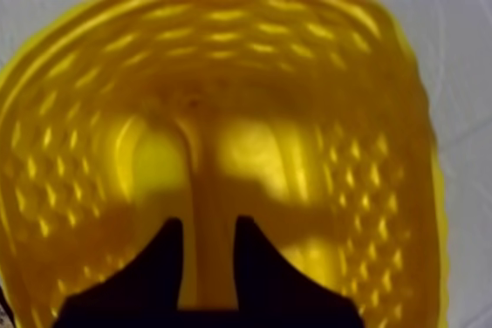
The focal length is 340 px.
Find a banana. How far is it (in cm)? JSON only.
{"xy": [160, 167], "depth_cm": 21.8}
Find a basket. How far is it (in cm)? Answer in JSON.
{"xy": [41, 131], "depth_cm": 15.2}
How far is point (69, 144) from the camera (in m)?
0.177
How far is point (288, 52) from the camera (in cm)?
17.7
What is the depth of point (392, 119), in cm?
13.7
